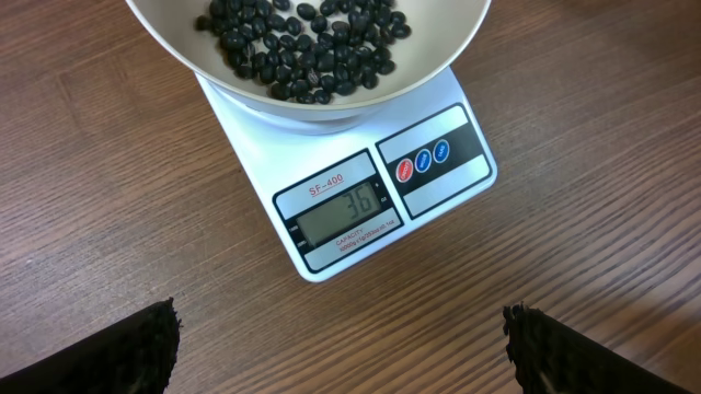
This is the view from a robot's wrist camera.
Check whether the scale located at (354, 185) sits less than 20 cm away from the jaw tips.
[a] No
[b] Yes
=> [b] Yes
